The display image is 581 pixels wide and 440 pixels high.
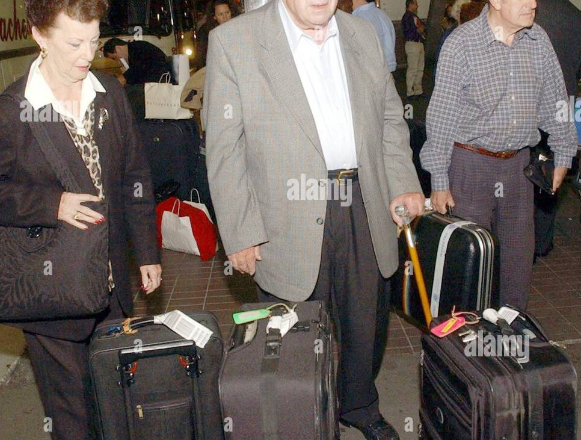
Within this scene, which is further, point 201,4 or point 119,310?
point 201,4

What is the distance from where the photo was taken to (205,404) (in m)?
2.58

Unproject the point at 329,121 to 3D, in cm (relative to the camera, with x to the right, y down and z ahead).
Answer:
(16, -40, 288)

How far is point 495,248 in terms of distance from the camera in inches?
130

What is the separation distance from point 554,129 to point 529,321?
1683 mm

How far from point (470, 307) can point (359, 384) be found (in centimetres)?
64

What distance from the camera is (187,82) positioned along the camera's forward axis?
6643 millimetres

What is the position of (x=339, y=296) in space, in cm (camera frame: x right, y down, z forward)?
(22, 34, 317)

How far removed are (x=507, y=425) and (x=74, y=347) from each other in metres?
1.61

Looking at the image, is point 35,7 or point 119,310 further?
point 119,310

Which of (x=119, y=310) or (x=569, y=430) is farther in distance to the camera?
(x=119, y=310)

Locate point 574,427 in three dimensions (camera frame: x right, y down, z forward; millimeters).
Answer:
(960, 702, 2371)

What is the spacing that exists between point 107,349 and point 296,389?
0.69 m

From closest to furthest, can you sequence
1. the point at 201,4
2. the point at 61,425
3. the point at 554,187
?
1. the point at 61,425
2. the point at 554,187
3. the point at 201,4

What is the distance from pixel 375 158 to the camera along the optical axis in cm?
301

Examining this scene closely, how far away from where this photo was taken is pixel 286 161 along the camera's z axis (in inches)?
112

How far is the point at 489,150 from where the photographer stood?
12.2ft

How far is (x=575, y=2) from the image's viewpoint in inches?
369

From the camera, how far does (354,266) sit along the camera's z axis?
3.12 meters

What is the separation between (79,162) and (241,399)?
3.39 feet

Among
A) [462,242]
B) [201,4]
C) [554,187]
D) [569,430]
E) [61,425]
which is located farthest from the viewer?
[201,4]

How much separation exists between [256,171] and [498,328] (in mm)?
1140

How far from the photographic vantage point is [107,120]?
2.71 meters
